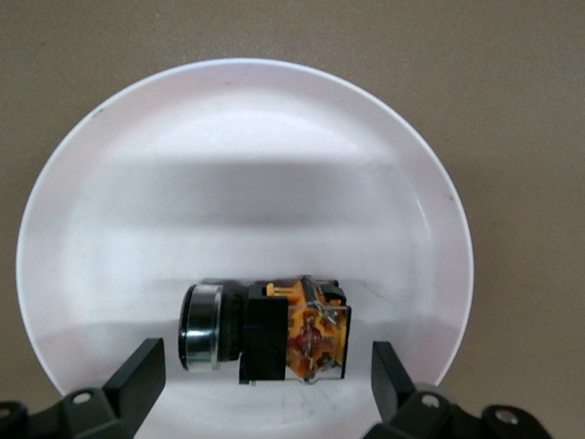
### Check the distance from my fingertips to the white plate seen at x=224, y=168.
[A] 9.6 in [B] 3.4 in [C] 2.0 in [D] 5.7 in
[B]

